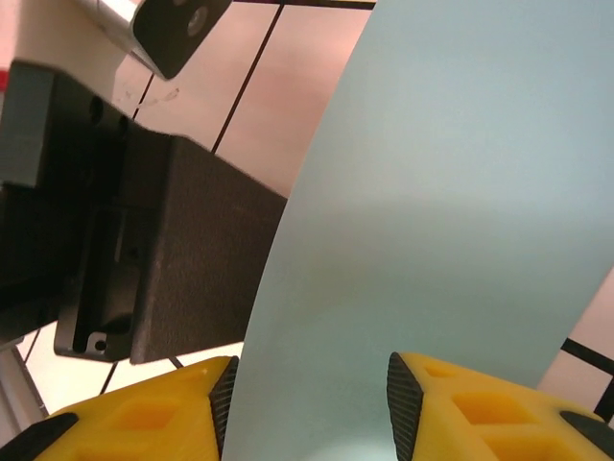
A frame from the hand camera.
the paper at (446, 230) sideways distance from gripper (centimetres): 4.7 right
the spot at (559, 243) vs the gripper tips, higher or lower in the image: higher
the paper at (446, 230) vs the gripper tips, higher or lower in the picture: higher
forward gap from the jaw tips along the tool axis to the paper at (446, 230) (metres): 0.053
